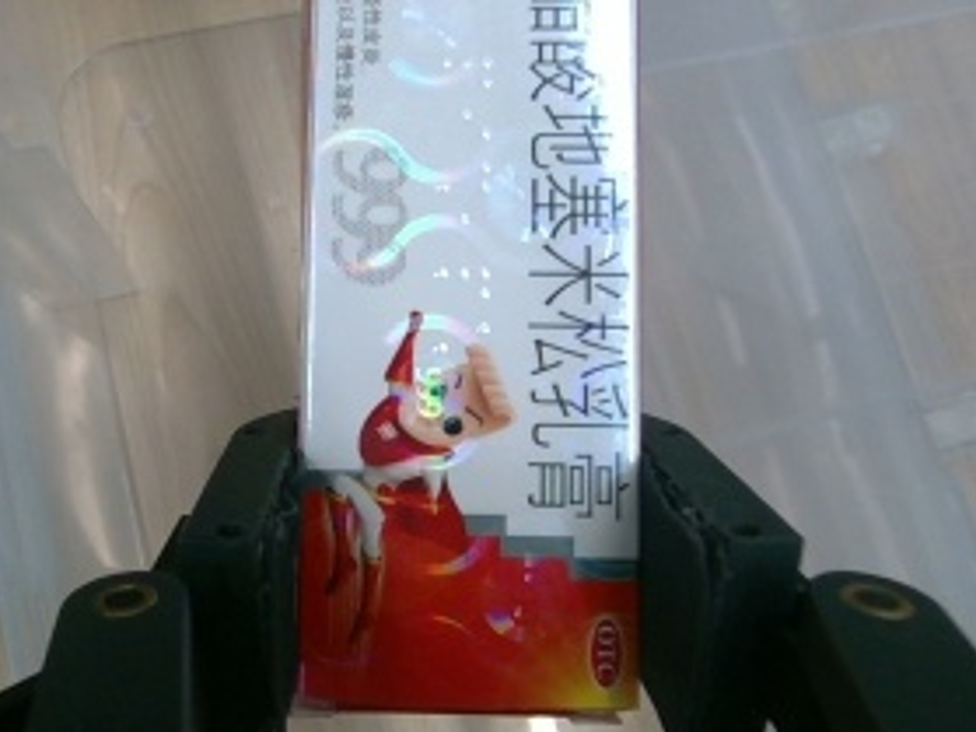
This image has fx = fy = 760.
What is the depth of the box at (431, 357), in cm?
8.9
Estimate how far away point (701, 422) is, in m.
0.27
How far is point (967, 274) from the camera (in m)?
0.28
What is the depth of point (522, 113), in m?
0.09
